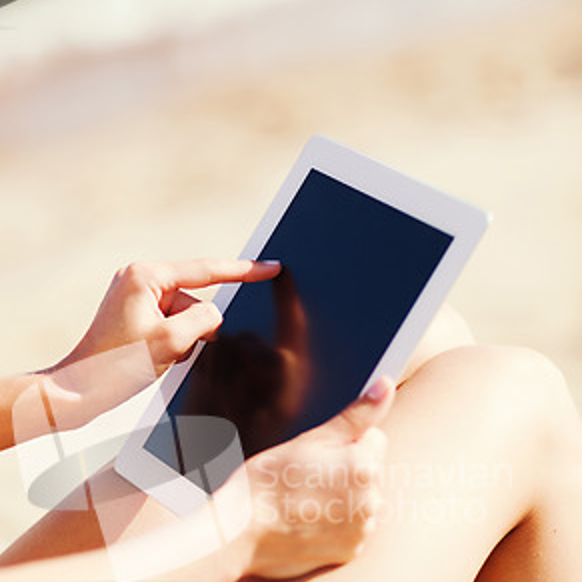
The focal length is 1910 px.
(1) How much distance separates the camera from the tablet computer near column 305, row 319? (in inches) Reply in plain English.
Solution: The z-distance from the camera to the tablet computer near column 305, row 319 is 42.8 inches.
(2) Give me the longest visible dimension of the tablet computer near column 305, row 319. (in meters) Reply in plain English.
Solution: The longest visible dimension of the tablet computer near column 305, row 319 is 0.235 meters.
